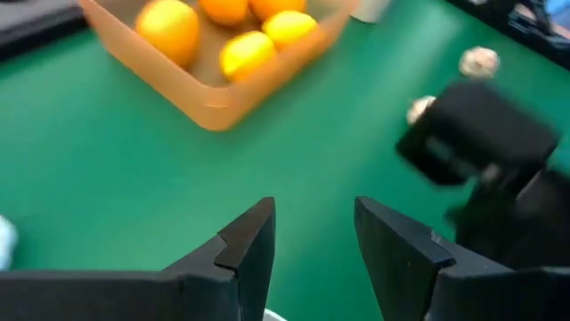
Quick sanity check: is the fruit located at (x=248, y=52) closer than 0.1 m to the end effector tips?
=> No
